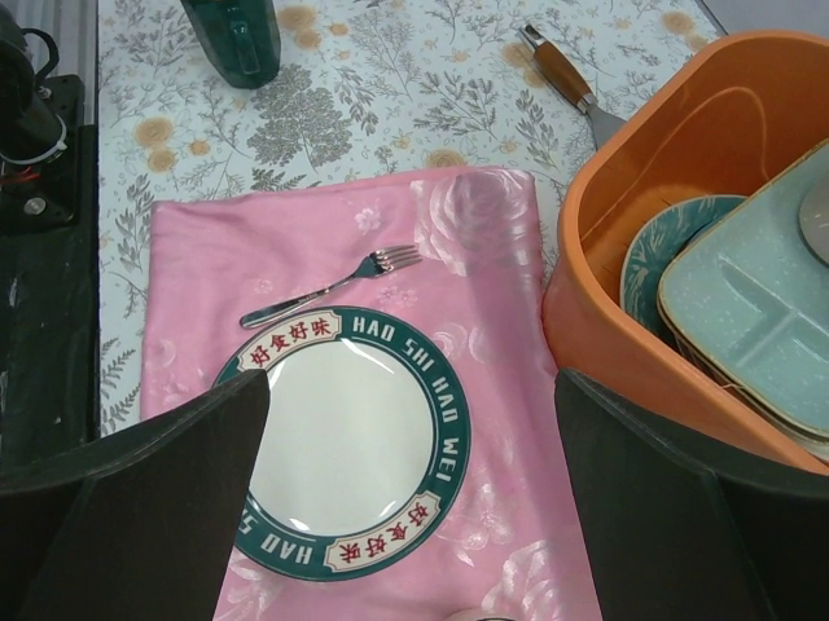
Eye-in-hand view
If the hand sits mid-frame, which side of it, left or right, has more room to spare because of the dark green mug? right
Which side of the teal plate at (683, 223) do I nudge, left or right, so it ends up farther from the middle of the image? left
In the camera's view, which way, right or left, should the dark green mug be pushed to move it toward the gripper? right
